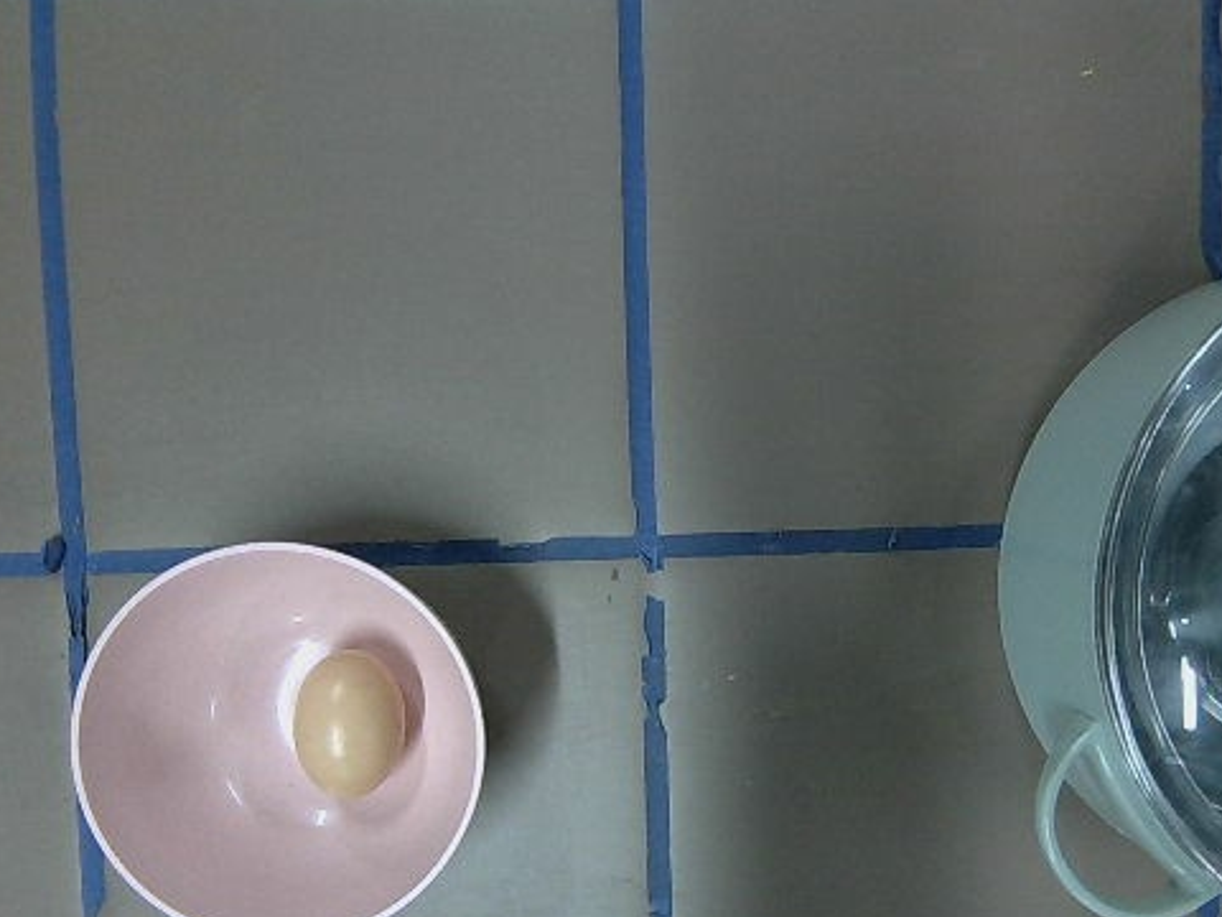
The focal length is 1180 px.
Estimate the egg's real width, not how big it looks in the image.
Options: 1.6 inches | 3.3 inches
1.6 inches
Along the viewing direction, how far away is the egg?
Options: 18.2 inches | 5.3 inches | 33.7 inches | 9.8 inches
18.2 inches
